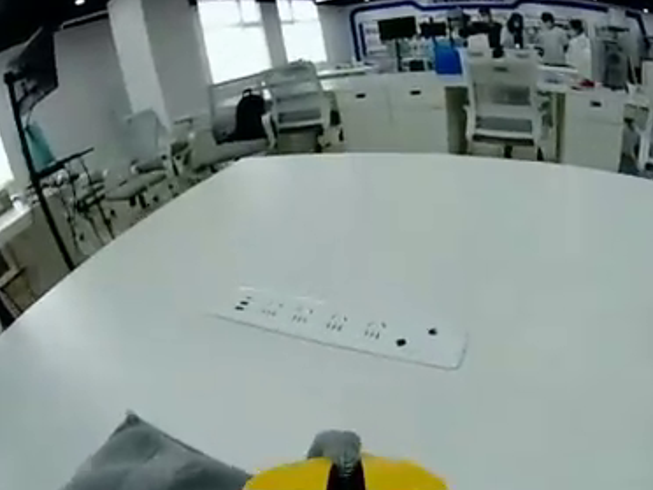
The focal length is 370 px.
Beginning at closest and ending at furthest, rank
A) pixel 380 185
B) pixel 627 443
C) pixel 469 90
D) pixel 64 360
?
pixel 627 443, pixel 64 360, pixel 380 185, pixel 469 90

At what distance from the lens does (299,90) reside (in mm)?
2665

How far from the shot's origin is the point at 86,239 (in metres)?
2.906

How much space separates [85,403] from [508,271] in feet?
1.747

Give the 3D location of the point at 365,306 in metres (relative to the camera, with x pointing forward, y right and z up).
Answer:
(0.408, 0.044, -0.068)

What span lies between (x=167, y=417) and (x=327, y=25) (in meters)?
7.751

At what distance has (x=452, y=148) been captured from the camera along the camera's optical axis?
2.482 m

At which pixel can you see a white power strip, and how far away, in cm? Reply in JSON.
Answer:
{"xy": [344, 327], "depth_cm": 38.4}

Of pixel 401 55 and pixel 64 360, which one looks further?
pixel 401 55

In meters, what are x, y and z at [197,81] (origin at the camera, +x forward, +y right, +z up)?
(4.161, -1.601, 2.086)

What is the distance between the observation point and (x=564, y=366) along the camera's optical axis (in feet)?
0.914

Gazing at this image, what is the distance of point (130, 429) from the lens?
0.298 m

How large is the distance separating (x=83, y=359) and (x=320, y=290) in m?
0.337

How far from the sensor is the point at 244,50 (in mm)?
5429

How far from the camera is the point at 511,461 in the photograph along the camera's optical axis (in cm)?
21.7

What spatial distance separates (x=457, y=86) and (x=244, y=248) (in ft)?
7.265

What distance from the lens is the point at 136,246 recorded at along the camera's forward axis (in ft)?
2.283

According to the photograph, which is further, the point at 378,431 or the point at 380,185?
the point at 380,185
